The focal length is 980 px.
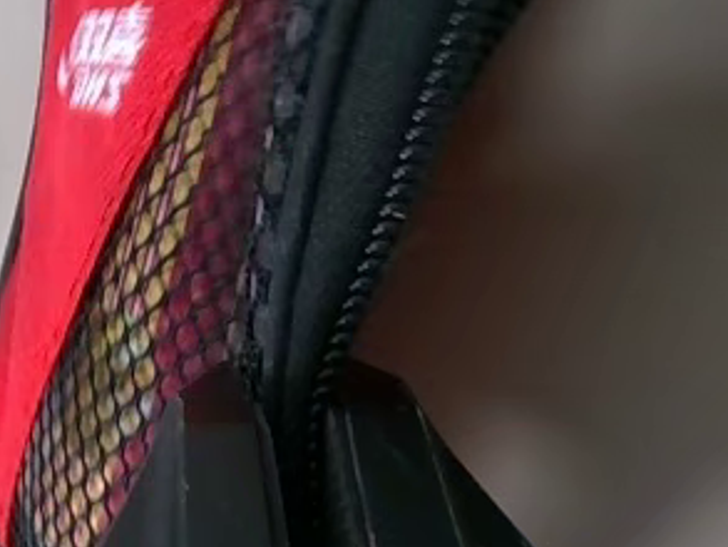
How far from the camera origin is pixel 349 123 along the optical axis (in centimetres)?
8.4

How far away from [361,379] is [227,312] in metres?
0.016

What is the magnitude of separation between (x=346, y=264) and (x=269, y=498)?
22 mm

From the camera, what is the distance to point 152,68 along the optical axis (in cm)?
12.1

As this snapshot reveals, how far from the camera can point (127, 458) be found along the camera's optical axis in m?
0.105

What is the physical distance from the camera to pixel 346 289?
3.31 inches

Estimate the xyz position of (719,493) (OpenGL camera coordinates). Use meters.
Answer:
(0.035, -0.022, -0.106)

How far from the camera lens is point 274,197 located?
0.090 meters

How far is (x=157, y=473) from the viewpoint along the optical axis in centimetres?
7.2

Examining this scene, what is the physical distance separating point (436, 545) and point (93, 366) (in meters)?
0.059

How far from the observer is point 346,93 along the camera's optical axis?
0.084 m

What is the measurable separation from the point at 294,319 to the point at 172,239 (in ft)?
0.090

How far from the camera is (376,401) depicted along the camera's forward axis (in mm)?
83

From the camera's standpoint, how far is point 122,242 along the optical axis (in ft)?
0.378

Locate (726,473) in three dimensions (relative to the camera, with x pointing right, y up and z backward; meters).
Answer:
(0.036, -0.020, -0.106)

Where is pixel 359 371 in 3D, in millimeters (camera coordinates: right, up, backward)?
(-1, -9, -88)

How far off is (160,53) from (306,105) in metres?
0.042
